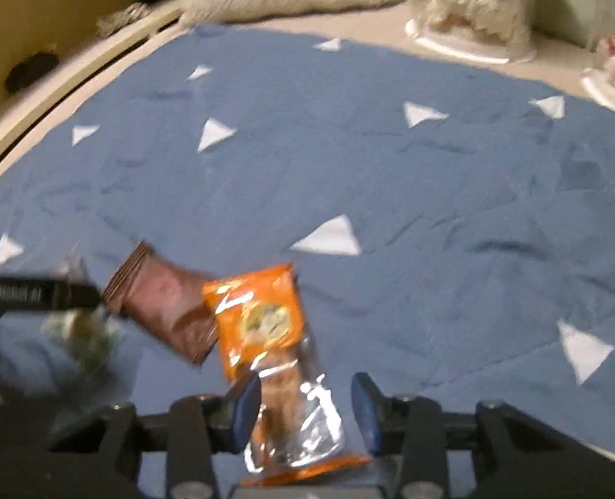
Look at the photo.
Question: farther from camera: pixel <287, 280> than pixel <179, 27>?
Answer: no

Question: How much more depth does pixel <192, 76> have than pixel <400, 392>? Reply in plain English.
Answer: How much farther pixel <192, 76> is than pixel <400, 392> from the camera: 22.5 centimetres.

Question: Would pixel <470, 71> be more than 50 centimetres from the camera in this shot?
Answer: no

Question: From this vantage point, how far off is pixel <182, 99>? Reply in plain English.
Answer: Measured from the camera, pixel <182, 99> is 38.4 centimetres away.

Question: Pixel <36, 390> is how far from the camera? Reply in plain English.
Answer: The z-distance from the camera to pixel <36, 390> is 20.6 centimetres.

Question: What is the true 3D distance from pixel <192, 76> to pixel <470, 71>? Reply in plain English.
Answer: The distance from pixel <192, 76> to pixel <470, 71> is 30.9 centimetres.

